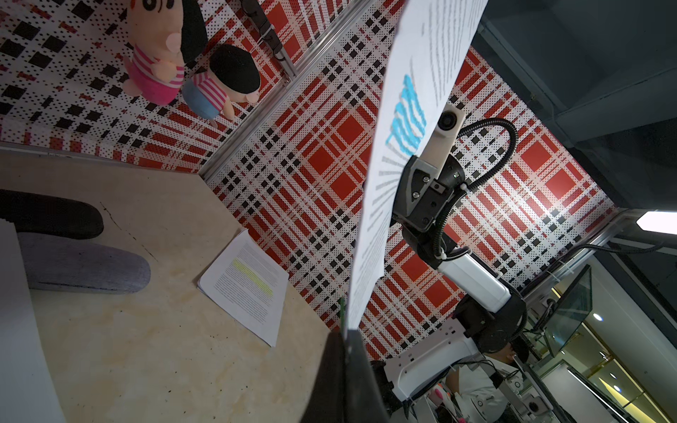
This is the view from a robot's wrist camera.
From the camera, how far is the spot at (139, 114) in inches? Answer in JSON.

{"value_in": 21.8}

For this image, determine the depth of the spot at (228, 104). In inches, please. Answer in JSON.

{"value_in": 22.0}

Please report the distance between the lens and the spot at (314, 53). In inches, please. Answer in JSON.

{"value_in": 31.2}

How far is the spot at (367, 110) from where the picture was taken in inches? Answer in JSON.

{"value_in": 32.0}

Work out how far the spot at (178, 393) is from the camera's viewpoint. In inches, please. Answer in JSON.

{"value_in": 13.2}

